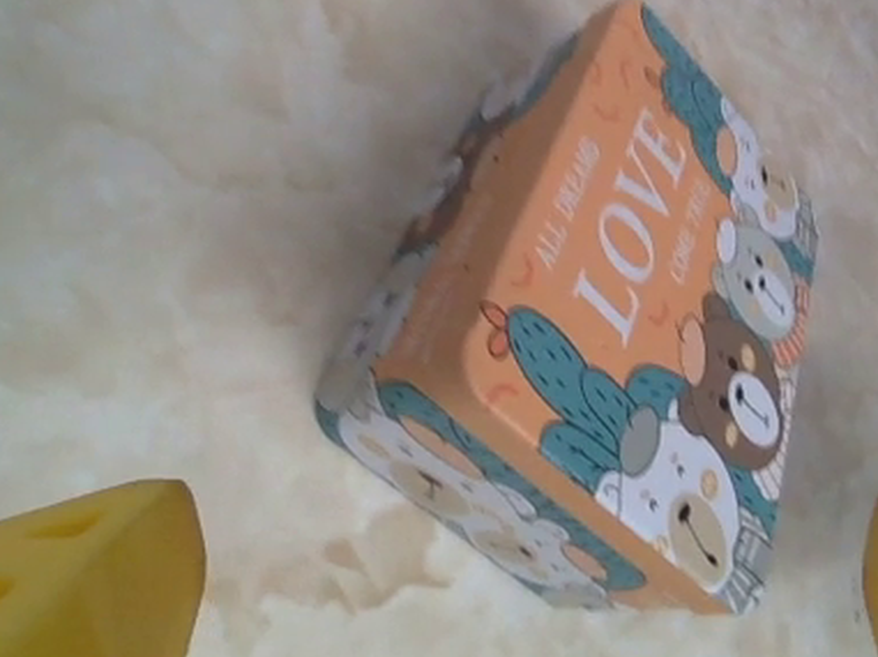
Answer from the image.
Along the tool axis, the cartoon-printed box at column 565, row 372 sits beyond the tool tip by 13 centimetres.
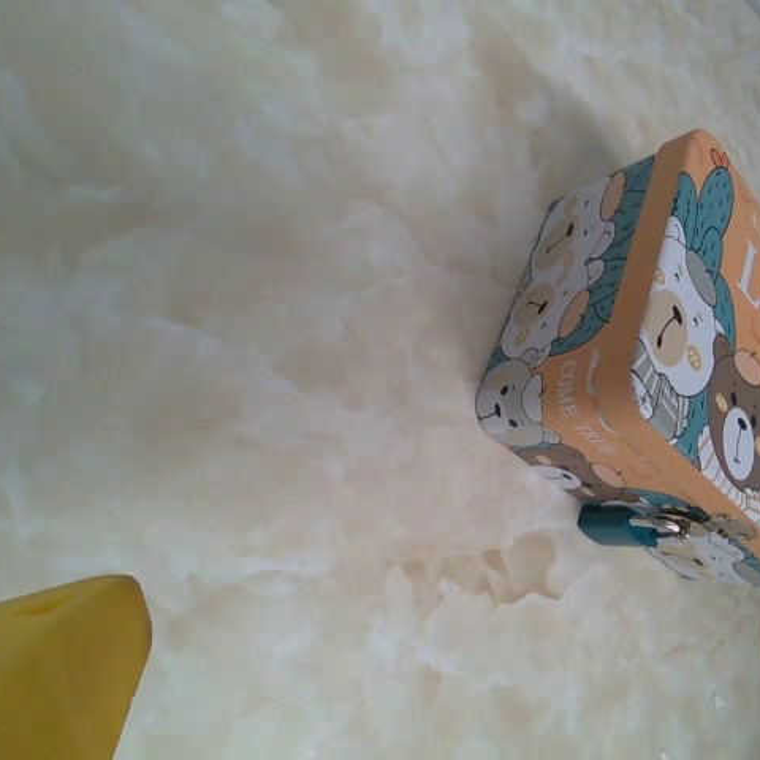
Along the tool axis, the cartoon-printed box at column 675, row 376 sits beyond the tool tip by 11 centimetres.
